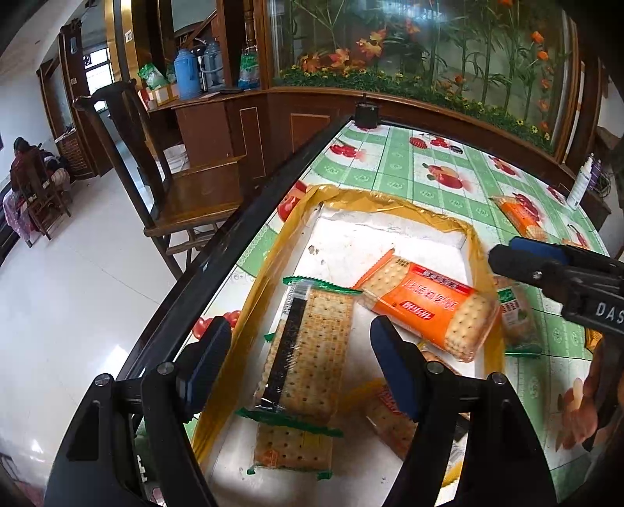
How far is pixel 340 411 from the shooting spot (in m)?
0.13

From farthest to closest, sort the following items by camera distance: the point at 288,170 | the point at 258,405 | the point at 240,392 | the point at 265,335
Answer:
the point at 288,170 > the point at 265,335 > the point at 240,392 > the point at 258,405

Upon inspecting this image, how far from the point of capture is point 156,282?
3.732 ft

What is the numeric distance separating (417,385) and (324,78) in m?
1.37

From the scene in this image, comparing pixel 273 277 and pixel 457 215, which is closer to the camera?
pixel 273 277

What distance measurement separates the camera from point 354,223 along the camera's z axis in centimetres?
26.0

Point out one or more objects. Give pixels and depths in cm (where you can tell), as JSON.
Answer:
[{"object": "orange cracker pack", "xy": [425, 308], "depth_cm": 15.3}, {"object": "green cracker pack", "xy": [312, 343], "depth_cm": 13.8}, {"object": "wooden chair", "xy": [187, 195], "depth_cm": 82.9}, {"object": "white bottle", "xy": [581, 187]}]

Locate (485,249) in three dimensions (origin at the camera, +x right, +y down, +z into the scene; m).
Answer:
(0.233, -0.008, 0.238)

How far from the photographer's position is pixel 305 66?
1.01 m

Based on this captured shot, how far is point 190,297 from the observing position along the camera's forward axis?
7.76 inches

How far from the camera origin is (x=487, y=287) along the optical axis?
0.16 meters

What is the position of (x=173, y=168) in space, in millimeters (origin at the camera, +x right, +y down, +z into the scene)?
(-888, -615, 1442)

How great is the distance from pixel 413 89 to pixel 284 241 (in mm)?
1265

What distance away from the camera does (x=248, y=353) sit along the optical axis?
0.481 ft

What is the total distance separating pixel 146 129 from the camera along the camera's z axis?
0.75m

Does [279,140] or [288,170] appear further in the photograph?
[279,140]

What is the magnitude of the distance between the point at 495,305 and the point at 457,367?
57mm

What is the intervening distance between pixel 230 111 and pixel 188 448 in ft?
4.71
